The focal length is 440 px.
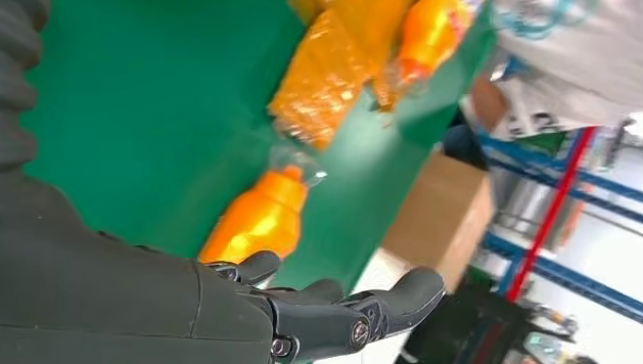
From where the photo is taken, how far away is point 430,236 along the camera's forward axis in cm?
79.6

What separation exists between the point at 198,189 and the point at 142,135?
8.5 centimetres

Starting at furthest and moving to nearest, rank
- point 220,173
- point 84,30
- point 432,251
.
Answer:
point 432,251 > point 220,173 > point 84,30

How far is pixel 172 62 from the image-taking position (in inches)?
13.64

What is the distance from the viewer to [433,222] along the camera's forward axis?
801mm

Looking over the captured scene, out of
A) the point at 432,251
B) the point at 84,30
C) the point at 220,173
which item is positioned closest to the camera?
the point at 84,30

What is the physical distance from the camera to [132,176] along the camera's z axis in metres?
0.357

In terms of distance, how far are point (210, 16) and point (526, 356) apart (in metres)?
4.399

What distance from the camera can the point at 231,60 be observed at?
1.280 feet

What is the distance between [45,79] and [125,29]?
6.3cm

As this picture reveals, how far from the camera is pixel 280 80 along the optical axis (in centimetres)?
44.8

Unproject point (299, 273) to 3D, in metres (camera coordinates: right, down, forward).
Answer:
(-0.031, 0.130, 0.625)

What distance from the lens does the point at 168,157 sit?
0.377 metres

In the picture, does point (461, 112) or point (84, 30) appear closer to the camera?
point (84, 30)

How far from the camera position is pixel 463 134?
2.802ft

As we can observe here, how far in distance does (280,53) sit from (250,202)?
15.0 centimetres

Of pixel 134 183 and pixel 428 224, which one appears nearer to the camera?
pixel 134 183

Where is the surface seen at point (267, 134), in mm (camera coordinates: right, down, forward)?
(-56, -49, 461)

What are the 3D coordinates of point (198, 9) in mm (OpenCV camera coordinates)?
(-96, -135, 347)

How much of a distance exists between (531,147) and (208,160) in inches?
105.84

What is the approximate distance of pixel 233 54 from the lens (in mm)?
390

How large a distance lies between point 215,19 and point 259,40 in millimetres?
53

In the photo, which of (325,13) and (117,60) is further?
(325,13)
